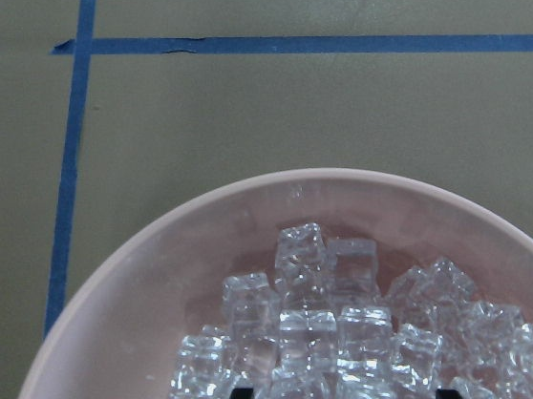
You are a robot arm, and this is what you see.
Operator: Give your best guess for how wide the ice at column 309, row 332 is. In metres, please.
Robot: 0.024 meters.
